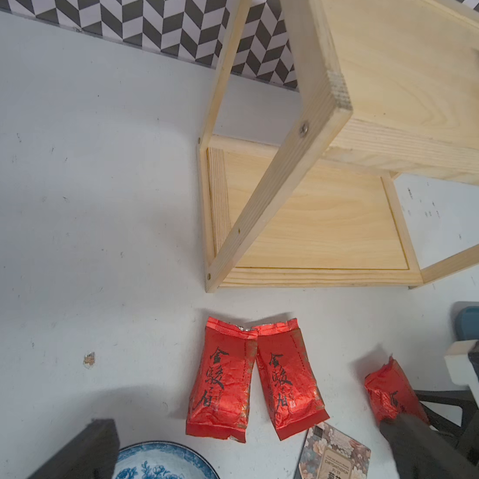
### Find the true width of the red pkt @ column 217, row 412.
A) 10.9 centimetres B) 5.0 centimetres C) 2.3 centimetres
B

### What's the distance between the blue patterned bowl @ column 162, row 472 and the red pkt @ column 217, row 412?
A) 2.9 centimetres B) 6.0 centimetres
B

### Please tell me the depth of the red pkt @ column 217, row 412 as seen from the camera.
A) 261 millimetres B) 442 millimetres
A

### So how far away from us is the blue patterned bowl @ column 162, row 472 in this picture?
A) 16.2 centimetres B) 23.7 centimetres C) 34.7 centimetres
B

